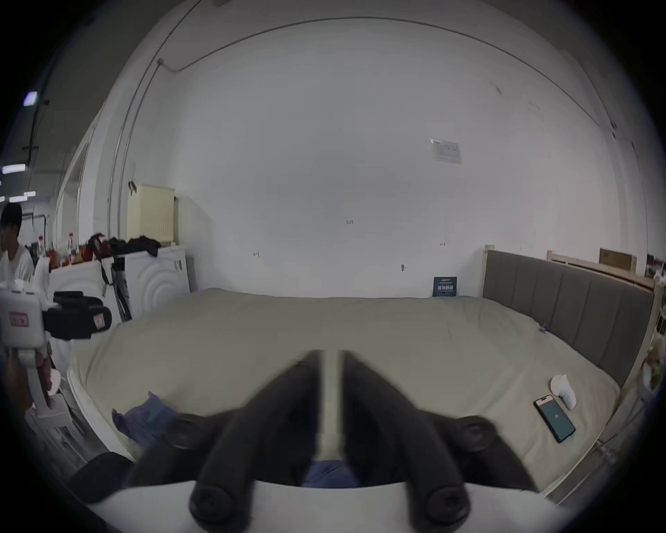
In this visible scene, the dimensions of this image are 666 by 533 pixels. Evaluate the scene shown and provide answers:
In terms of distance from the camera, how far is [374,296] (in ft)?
4.108

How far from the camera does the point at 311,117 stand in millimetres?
1104

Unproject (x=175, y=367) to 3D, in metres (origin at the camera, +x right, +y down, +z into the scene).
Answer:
(-0.495, 0.315, 0.433)

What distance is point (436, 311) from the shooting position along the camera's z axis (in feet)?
2.954

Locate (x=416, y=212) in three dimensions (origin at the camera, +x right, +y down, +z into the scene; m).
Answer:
(0.528, -0.346, 1.144)

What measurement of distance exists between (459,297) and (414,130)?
1.151 meters

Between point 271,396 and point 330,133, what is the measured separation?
140.8cm

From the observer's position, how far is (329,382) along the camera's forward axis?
0.461 m

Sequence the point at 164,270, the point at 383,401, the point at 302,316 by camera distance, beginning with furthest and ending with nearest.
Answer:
the point at 164,270, the point at 302,316, the point at 383,401

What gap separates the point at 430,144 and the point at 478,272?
938 mm

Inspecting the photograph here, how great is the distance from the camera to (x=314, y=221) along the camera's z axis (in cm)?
122.3

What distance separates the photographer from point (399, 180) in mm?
1124

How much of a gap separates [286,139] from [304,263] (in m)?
0.872

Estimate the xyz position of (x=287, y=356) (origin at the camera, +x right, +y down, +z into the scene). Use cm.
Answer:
(-14.7, 28.6, 58.1)

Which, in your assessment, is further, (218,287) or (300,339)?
(218,287)

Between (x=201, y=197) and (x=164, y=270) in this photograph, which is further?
(x=201, y=197)

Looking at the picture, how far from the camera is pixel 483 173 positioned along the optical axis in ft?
3.379

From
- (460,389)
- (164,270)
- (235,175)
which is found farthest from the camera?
(235,175)

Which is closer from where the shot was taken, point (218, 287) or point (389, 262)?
point (389, 262)

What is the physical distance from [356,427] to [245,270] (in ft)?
4.643

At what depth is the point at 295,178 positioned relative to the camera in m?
1.191

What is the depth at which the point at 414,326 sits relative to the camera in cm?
77.1

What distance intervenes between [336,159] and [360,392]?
4.287 ft
